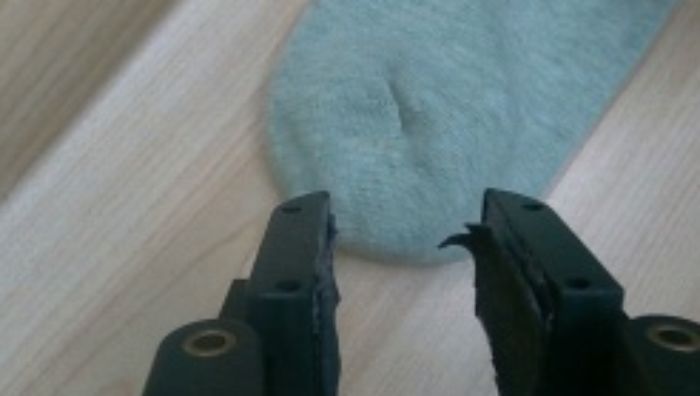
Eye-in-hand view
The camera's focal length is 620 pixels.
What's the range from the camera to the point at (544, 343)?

0.077 metres.

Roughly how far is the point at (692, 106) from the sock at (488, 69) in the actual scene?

0.072 metres.

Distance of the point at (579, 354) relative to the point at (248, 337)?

0.042 metres.

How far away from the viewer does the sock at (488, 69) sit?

0.146 metres.

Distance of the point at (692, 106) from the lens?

0.176 metres.

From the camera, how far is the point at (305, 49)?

0.148 metres.

